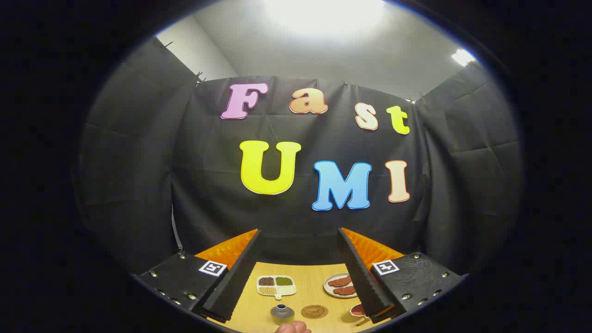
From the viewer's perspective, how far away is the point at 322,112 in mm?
839

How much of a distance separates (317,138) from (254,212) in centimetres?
55.5

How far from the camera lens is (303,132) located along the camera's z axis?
31.36 inches

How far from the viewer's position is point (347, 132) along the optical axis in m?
0.82

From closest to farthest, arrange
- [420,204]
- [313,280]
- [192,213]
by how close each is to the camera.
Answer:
[313,280]
[192,213]
[420,204]

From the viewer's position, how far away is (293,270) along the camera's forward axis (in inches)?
23.99

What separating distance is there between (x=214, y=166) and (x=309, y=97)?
0.74 meters

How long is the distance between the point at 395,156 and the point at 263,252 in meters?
1.03

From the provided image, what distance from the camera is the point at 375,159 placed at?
0.81 metres

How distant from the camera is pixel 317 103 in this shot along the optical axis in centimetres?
85.0

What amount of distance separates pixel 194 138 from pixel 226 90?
0.43 metres

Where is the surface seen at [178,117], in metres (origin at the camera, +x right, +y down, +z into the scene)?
(-0.803, -0.415, 0.696)

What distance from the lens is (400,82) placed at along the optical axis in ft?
3.34

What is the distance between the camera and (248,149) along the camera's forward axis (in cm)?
74.4

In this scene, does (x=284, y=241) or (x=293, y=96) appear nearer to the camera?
(x=284, y=241)

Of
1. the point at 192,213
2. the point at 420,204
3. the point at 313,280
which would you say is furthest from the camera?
the point at 420,204

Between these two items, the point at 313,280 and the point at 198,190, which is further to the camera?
the point at 198,190

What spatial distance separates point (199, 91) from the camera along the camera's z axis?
2.544 feet

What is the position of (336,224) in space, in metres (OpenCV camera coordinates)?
(0.189, 0.316, 0.741)

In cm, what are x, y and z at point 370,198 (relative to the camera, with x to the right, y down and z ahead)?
(39.4, 16.6, 77.7)

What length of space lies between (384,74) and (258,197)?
1709mm

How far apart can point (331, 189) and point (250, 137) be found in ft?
1.74

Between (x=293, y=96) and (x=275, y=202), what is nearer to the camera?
(x=275, y=202)
